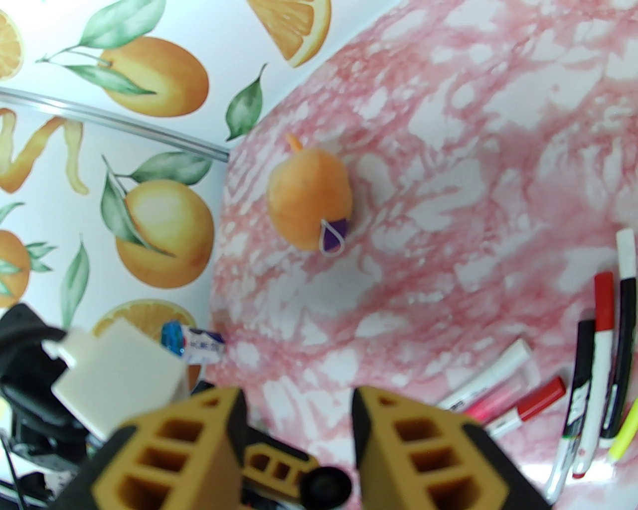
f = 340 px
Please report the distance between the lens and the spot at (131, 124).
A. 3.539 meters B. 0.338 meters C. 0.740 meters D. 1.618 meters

C

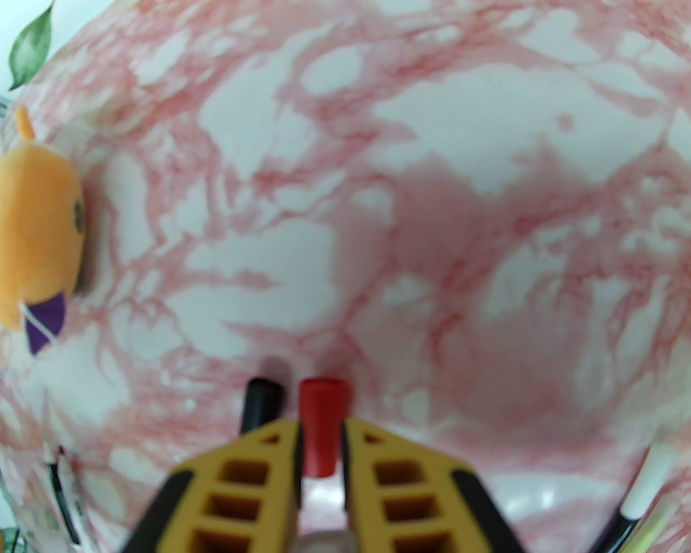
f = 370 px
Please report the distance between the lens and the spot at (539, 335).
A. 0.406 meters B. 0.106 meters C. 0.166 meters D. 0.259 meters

B

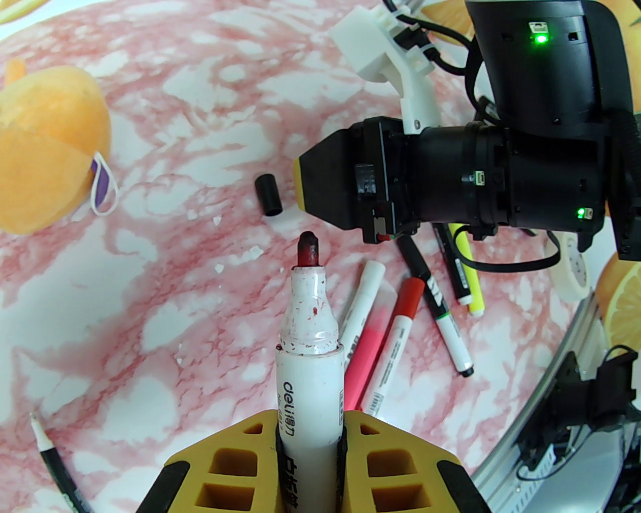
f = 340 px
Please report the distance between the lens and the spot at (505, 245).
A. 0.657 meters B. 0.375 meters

B

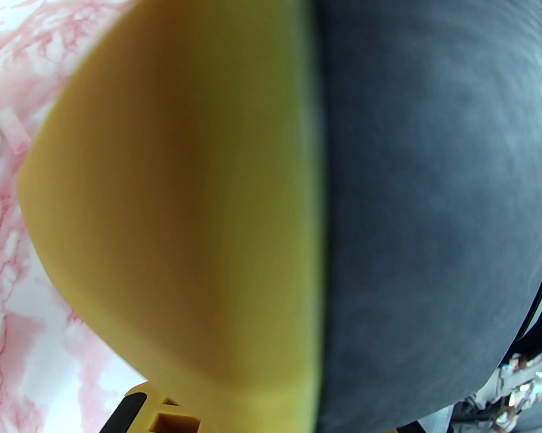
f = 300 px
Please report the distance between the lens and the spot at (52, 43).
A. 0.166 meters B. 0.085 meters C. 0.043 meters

A

